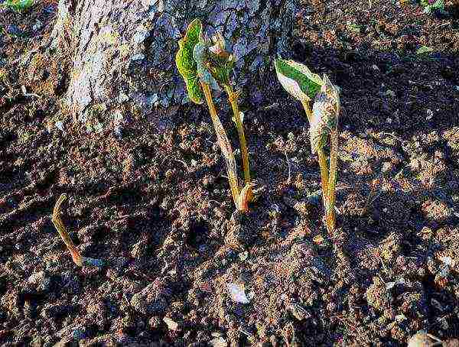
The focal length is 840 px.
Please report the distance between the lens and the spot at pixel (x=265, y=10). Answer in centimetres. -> approx. 80.4 cm
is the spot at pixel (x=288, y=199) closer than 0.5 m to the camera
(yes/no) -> no
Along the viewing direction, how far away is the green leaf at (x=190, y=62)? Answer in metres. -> approx. 0.665 m
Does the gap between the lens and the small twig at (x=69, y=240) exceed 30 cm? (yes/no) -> yes
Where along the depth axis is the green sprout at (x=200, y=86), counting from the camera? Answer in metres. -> approx. 0.701 m
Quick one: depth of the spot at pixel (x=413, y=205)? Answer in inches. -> approx. 29.0 in
